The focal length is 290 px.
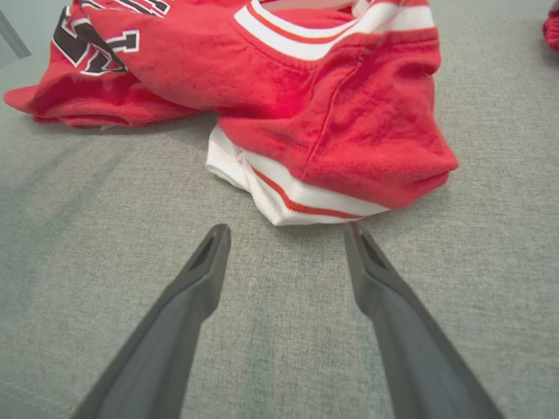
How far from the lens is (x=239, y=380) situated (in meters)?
0.122

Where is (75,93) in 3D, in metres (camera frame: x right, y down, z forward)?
(-0.157, -0.089, 0.214)

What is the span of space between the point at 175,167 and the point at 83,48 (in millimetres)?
130

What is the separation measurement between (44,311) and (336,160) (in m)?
0.179

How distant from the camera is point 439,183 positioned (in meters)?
0.124

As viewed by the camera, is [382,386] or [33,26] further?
[33,26]

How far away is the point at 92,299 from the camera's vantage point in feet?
0.501

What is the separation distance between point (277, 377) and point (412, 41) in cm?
14.9

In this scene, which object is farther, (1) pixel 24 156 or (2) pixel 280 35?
(1) pixel 24 156

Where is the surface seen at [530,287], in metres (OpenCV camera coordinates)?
(0.102, 0.032, 0.115)

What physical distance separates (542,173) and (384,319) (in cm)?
13.4

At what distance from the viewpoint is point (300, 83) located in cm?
13.5

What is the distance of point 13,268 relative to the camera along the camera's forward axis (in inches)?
6.88

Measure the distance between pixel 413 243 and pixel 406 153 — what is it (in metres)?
0.045

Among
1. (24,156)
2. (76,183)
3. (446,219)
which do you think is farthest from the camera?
(24,156)

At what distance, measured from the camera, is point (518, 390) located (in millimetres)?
101

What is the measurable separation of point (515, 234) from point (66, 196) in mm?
264

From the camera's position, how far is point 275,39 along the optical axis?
139 millimetres

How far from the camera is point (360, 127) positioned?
110 mm

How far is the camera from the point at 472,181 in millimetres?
145

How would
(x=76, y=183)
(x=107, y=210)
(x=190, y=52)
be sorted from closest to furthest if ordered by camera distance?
1. (x=190, y=52)
2. (x=107, y=210)
3. (x=76, y=183)

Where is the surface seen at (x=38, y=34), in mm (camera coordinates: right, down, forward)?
(-698, -509, 786)

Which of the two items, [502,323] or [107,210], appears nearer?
[502,323]
